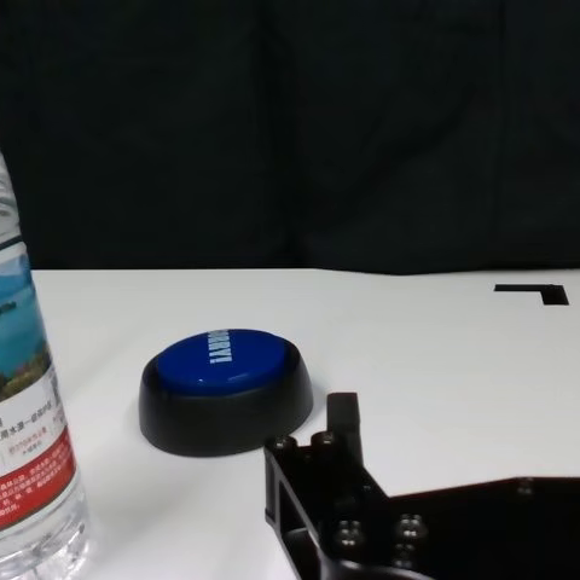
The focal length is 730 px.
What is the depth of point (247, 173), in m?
0.593
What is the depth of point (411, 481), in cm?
31.1
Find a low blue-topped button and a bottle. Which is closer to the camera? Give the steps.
Low blue-topped button: at (214, 363), depth ≈ 34.9 cm
Bottle: at (5, 496), depth ≈ 23.7 cm
Compare the depths: 23.7 < 34.9
Closer to the camera: bottle
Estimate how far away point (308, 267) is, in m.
0.613
